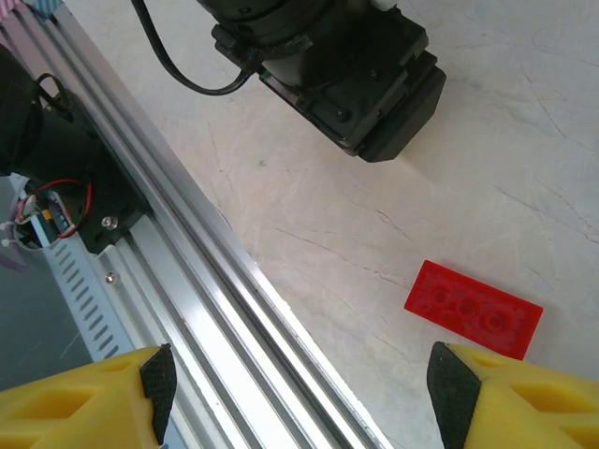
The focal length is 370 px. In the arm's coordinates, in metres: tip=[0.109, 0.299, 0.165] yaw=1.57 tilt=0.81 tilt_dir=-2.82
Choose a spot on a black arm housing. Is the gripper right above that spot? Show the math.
Black arm housing: pixel (360, 75)
Spot straight below the gripper: (377, 348)
Error right in the picture ≈ 0.014 m, after correcting for the viewing angle (in raw pixels, the point is left of the landing spot)
Error up in the picture ≈ 0.122 m
Picture right, in the arm's axes = (cos(yaw), sin(yaw)) = (cos(1.57), sin(1.57)) = (0.001, 1.000)
Picture up, in the arm's axes = (-sin(yaw), cos(yaw)) = (-1.000, 0.001)
Move = error right × picture right + error up × picture up = 0.014 × (0.001, 1.000) + 0.122 × (-1.000, 0.001) = (-0.122, 0.014) m
Goal = tip + move = (0.109, 0.299) + (-0.122, 0.014) = (-0.013, 0.313) m
Distance to move = √((-0.122)² + 0.014²) = 0.123 m
Lined up (within 0.02 m)? 0.123 ≥ 0.02, so no
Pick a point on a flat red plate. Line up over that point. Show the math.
Flat red plate: pixel (473, 310)
Spot straight below the gripper: (377, 348)
Error right in the picture ≈ 0.056 m
Error up in the picture ≈ 0.020 m
Picture right, in the arm's axes = (cos(yaw), sin(yaw)) = (cos(1.57), sin(1.57)) = (0.001, 1.000)
Picture up, in the arm's axes = (-sin(yaw), cos(yaw)) = (-1.000, 0.001)
Move = error right × picture right + error up × picture up = 0.056 × (0.001, 1.000) + 0.020 × (-1.000, 0.001) = (-0.020, 0.056) m
Goal = tip + move = (0.109, 0.299) + (-0.020, 0.056) = (0.089, 0.355) m
Distance to move = √((-0.020)² + 0.056²) = 0.059 m
Lined up already (within 0.02 m)? 0.059 ≥ 0.02, so no
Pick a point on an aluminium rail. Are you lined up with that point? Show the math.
Aluminium rail: pixel (215, 272)
Spot straight below the gripper: (377, 348)
Error right in the picture ≈ -0.122 m
Error up in the picture ≈ 0.056 m
Picture right, in the arm's axes = (cos(yaw), sin(yaw)) = (cos(1.57), sin(1.57)) = (0.001, 1.000)
Picture up, in the arm's axes = (-sin(yaw), cos(yaw)) = (-1.000, 0.001)
Move = error right × picture right + error up × picture up = -0.122 × (0.001, 1.000) + 0.056 × (-1.000, 0.001) = (-0.056, -0.122) m
Goal = tip + move = (0.109, 0.299) + (-0.056, -0.122) = (0.053, 0.177) m
Distance to move = √((-0.056)² + (-0.122)²) = 0.134 m
Lined up (within 0.02 m)? 0.134 ≥ 0.02, so no
